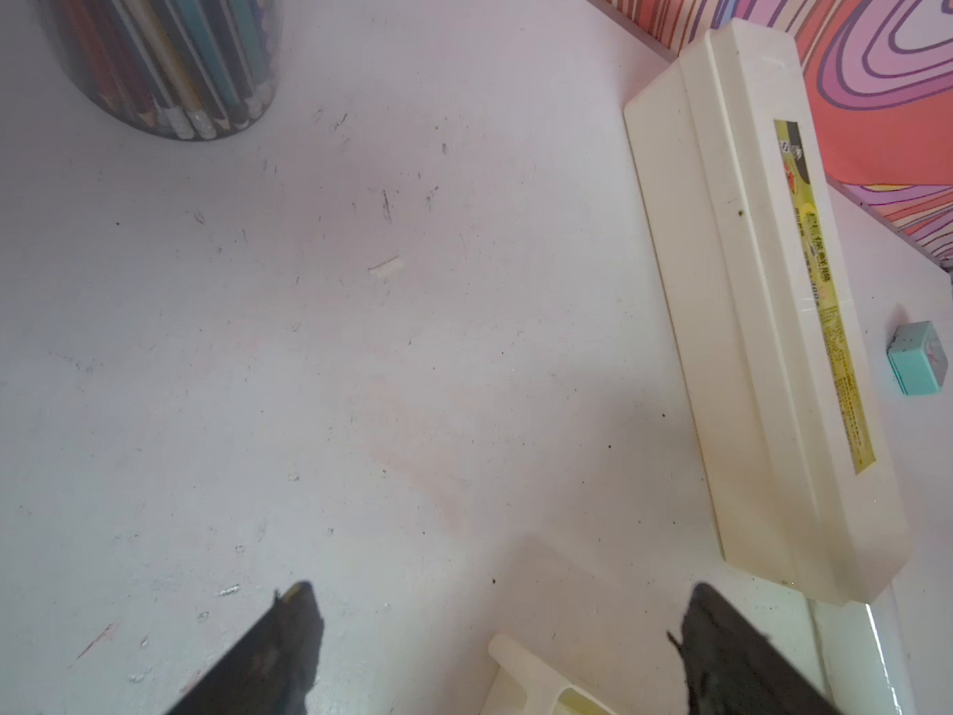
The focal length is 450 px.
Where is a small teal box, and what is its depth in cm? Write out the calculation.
Pixel: (918, 360)
Endpoints: (893, 368), (944, 350)
Apparent size = sqrt((944 - 893)^2 + (368 - 350)^2) = 54 px
Physical size ≈ 6.0 cm
Distance from the camera = focal length * physical size / apparent size = 450 * 6.0 / 54 = 50.0 cm
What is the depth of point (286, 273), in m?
0.213
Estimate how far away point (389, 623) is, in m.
0.216
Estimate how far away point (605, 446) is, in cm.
29.4
